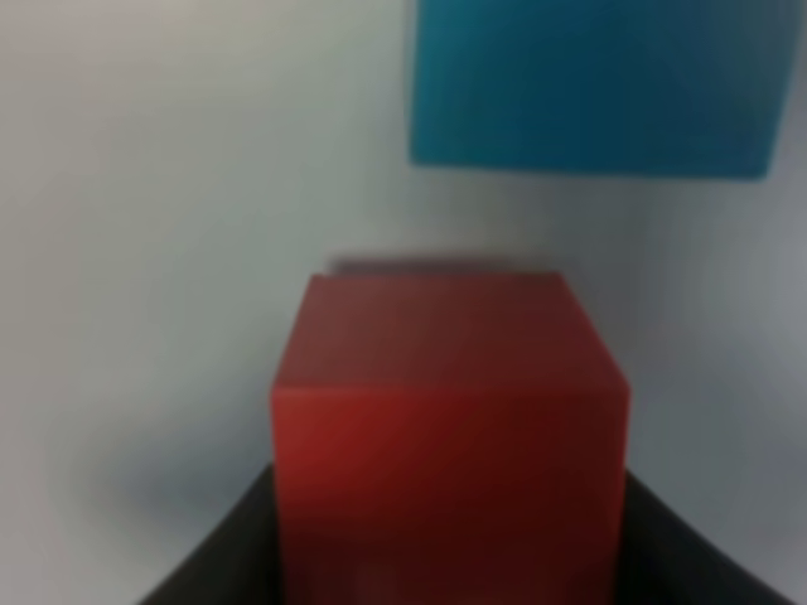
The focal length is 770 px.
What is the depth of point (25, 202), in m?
0.117
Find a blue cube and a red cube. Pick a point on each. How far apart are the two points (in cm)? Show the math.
Blue cube: pixel (593, 82), depth ≈ 10.9 cm
Red cube: pixel (448, 392), depth ≈ 9.3 cm
Difference in the image plane ≈ 4.7 cm
Depth difference = 10.9 - 9.3 = 1.6 cm
Straight-line distance = √(difference in the image plane² + depth difference²) = √(4.7² + 1.6²) = 5.0 cm
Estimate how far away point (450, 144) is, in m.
0.111
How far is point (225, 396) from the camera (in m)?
0.134
